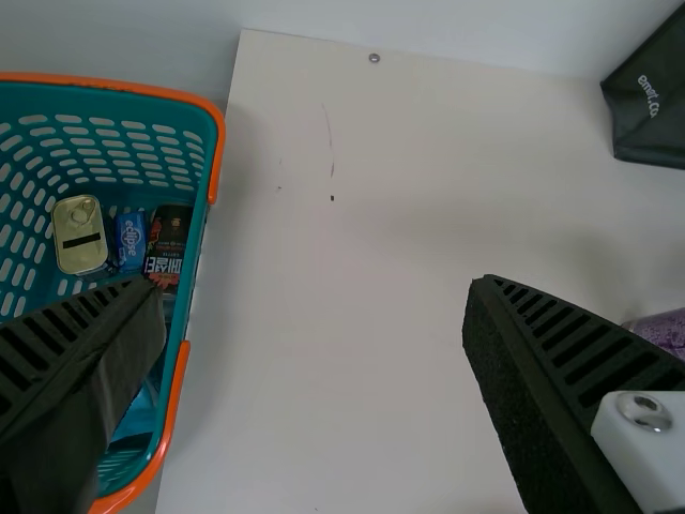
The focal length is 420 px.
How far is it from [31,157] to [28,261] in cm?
11.9

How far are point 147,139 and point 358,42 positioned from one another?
0.285 metres

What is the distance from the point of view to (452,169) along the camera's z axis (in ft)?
1.607

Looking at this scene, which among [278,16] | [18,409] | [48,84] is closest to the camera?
[18,409]

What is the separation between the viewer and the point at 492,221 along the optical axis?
0.474 meters

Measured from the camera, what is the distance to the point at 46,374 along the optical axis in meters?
0.074

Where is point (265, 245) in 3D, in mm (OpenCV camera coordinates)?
(-79, -5, 429)

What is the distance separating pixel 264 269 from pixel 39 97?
0.289m

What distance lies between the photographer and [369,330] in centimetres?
41.4

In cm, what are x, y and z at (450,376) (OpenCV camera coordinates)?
(10.6, 12.4, 40.9)

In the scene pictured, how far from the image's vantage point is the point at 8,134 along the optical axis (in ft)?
1.436

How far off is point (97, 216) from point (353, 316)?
13.36 inches

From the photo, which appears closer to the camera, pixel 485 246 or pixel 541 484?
pixel 541 484

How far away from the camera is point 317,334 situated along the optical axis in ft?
1.331

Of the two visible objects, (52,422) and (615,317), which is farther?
(615,317)

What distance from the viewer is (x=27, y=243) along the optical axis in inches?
18.74

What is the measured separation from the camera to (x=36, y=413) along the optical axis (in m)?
0.066

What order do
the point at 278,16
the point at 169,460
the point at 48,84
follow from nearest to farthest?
the point at 169,460 → the point at 48,84 → the point at 278,16

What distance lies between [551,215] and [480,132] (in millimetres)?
132

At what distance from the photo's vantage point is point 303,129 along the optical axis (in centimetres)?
48.1

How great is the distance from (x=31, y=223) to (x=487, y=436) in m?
0.549

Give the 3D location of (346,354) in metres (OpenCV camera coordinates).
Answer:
(0.004, 0.101, 0.403)

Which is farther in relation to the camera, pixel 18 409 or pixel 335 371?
pixel 335 371
